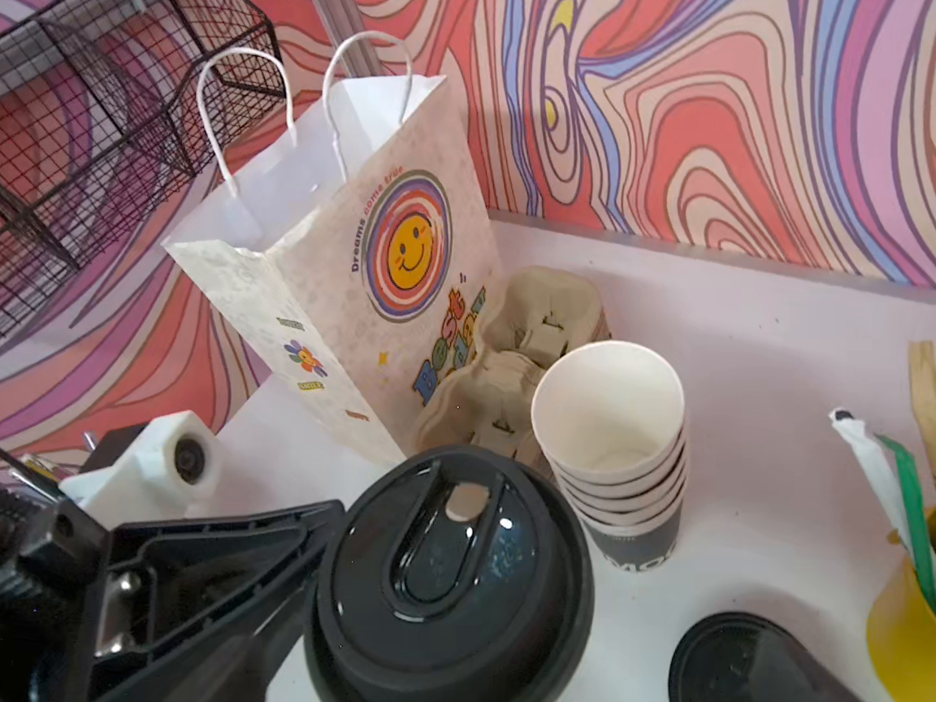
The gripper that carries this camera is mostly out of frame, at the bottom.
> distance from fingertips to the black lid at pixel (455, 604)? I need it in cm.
6.0 cm
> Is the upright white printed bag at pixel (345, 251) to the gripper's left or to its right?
left
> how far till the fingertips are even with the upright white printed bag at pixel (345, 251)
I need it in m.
0.315 m
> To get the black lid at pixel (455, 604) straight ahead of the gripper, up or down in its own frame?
down
